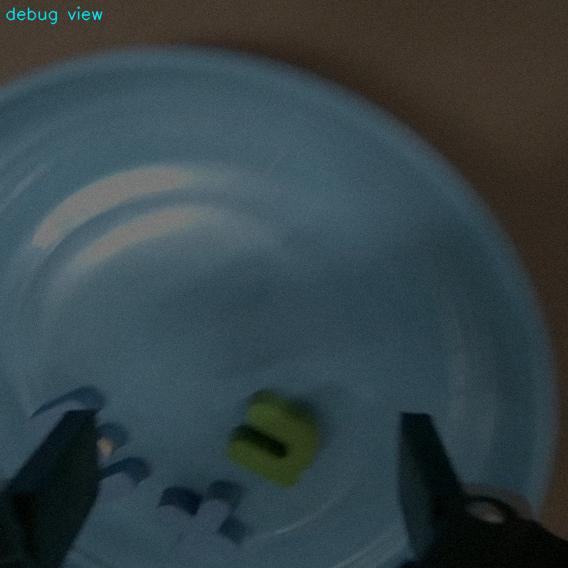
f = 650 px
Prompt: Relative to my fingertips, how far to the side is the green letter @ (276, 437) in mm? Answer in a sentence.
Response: The horizontal offset in the image from the tool tip to the green letter @ (276, 437) is 7 mm to the right.

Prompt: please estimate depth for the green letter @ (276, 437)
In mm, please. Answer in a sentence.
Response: The z-distance from the camera to the green letter @ (276, 437) is 196 mm.

